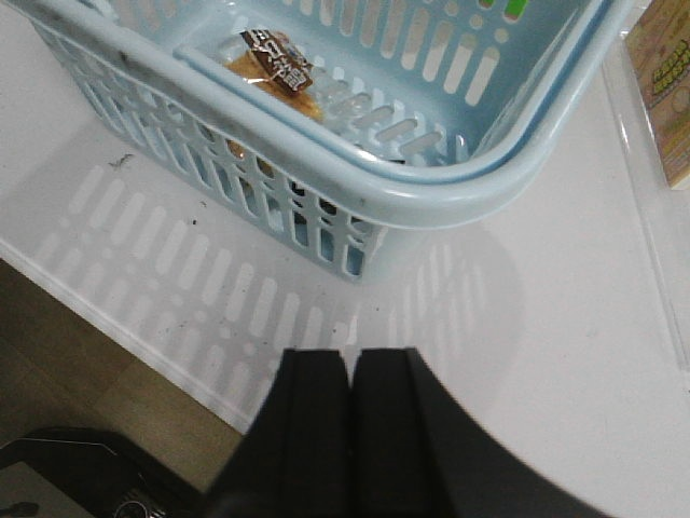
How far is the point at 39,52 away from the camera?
430mm

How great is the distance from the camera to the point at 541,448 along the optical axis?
1.109 ft

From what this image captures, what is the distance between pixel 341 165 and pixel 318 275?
0.627 feet

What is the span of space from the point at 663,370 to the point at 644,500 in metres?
0.086

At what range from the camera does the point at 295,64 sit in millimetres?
364

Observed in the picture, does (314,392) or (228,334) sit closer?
(314,392)

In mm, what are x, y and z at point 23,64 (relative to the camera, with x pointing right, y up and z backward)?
(-252, 144, -424)

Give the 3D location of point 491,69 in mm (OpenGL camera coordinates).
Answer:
(108, 128, -388)

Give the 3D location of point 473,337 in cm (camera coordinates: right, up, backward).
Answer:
(9.0, -6.2, -36.4)

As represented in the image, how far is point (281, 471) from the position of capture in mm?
76

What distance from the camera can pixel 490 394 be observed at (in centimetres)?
34.9

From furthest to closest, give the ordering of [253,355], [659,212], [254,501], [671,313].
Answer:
1. [659,212]
2. [671,313]
3. [253,355]
4. [254,501]

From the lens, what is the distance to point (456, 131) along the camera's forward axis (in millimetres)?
424

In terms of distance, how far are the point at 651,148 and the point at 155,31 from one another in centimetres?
40.8

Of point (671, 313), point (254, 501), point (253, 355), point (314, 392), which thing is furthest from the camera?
point (671, 313)

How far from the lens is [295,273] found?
0.371m

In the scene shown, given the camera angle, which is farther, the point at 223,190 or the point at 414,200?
the point at 223,190

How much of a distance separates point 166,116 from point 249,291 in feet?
0.421

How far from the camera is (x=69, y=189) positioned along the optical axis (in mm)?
383

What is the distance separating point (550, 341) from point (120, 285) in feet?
0.967

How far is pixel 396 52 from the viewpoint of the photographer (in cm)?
41.2

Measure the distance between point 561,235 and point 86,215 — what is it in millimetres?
346
